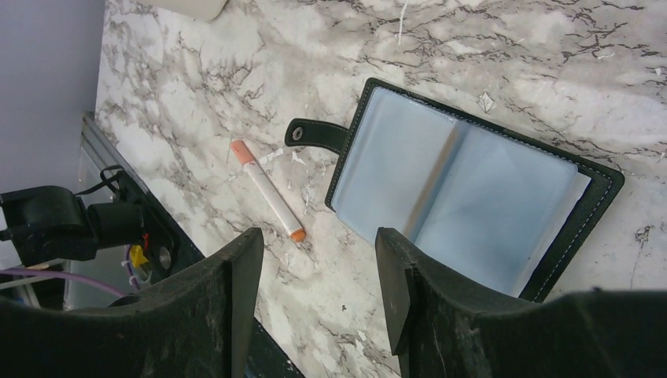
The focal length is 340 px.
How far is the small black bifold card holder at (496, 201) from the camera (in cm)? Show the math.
True size ≈ 18.5 cm
Edges: (287, 127), (584, 240)
Size in the image = √((584 - 287)² + (240 - 127)²) = 318 px
Distance = focal length · true size / size in the image = 340 · 18.5 / 318 = 19.8 cm
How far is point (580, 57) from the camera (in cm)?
16.7
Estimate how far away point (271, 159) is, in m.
0.315
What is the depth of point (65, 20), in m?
0.537
